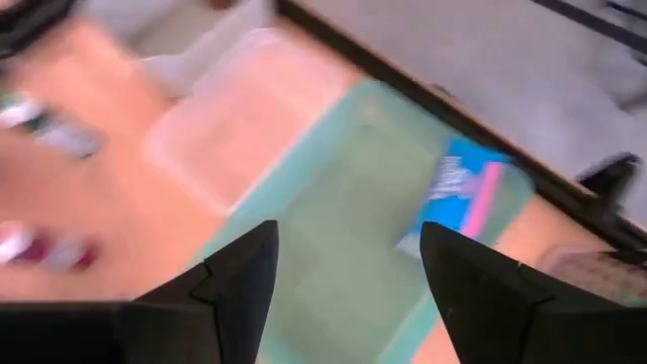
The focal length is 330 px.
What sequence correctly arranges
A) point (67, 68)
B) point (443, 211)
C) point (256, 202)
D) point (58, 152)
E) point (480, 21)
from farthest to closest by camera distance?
point (480, 21) > point (67, 68) > point (58, 152) > point (256, 202) > point (443, 211)

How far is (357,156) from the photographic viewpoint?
36.9 centimetres

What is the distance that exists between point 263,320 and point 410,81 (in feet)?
1.120

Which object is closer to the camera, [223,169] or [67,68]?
[223,169]

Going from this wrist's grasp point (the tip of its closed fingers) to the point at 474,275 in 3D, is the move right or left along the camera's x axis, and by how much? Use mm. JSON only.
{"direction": "right", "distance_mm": 25}

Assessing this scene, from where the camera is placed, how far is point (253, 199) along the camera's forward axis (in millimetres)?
330

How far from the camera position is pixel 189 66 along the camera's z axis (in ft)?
1.286

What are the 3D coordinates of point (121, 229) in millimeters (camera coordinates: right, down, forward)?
(-228, 56, 373)

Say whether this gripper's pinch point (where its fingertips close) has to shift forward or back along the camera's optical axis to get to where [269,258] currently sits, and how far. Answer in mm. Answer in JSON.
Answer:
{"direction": "back", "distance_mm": 17}

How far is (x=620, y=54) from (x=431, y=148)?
1.483 m

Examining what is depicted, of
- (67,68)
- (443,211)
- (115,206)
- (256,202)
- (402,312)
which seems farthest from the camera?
(67,68)

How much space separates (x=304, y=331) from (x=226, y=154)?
0.213 meters

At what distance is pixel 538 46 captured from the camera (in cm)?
133.8

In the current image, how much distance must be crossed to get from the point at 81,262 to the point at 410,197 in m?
0.356

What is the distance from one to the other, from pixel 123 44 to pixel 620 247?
0.601 m

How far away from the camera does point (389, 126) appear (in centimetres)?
37.1

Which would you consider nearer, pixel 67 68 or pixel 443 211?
pixel 443 211

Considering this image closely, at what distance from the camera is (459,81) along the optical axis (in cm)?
132.1

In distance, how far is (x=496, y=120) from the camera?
1.252m

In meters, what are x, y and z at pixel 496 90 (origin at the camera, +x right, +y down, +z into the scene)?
(0.691, -0.353, 1.291)

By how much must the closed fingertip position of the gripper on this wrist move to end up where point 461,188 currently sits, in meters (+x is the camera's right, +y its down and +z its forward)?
(0.081, -0.013, 0.106)

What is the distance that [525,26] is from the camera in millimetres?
1374

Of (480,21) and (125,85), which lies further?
(480,21)

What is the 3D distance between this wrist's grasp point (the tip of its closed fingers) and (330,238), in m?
0.237

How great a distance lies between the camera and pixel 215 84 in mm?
425

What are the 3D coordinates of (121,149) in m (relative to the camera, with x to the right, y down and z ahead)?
(-0.250, -0.038, 0.408)
